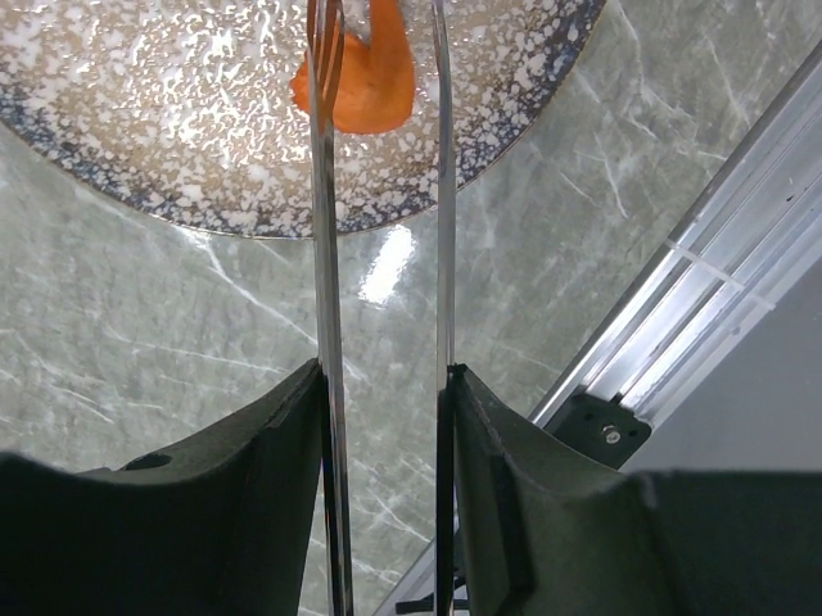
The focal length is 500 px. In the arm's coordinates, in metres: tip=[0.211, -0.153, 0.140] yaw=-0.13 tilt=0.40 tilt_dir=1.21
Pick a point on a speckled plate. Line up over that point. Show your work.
Speckled plate: pixel (156, 103)
Going straight down, the gripper lands at: (377, 225)
Gap right in the picture ≈ -0.095 m
Gap up in the picture ≈ 0.062 m
Picture right, in the arm's axes = (cos(yaw), sin(yaw)) = (cos(-0.13), sin(-0.13)) = (0.992, -0.130)
Picture up, in the arm's axes = (-sin(yaw), cos(yaw)) = (0.130, 0.992)
Move = gap right × picture right + gap up × picture up = -0.095 × (0.992, -0.130) + 0.062 × (0.130, 0.992) = (-0.086, 0.074) m
Goal = tip + move = (0.211, -0.153) + (-0.086, 0.074) = (0.125, -0.079) m
Distance to move = √((-0.086)² + 0.074²) = 0.113 m
Lined up to begin with (within 0.02 m)? 0.113 ≥ 0.02, so no
